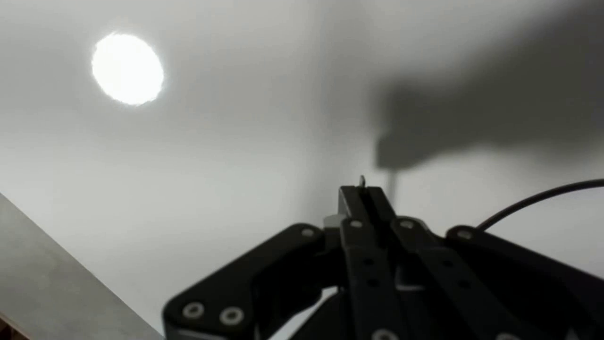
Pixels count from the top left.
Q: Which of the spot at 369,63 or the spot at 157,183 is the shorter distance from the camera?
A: spot at 369,63
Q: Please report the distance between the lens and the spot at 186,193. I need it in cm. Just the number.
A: 21.6
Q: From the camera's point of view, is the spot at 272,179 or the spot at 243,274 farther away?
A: spot at 272,179
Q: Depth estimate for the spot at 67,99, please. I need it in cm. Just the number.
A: 18.9
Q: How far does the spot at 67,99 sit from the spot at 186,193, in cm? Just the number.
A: 8.2
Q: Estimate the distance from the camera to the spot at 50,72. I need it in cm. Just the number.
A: 18.3
